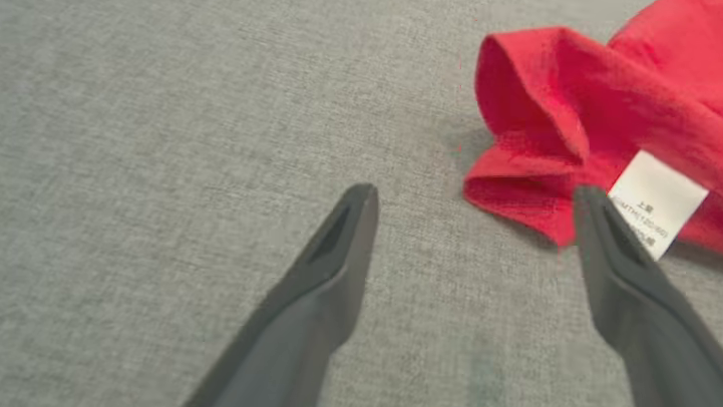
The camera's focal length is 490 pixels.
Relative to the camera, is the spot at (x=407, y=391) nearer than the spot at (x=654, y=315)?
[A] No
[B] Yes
A
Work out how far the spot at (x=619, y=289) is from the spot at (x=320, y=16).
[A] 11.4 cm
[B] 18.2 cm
B
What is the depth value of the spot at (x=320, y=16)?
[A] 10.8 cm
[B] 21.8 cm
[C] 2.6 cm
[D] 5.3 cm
B
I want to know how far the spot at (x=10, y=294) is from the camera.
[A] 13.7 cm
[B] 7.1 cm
A
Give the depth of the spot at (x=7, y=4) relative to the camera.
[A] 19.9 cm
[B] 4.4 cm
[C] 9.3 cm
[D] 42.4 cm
A
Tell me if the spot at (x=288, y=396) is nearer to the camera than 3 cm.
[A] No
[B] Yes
A
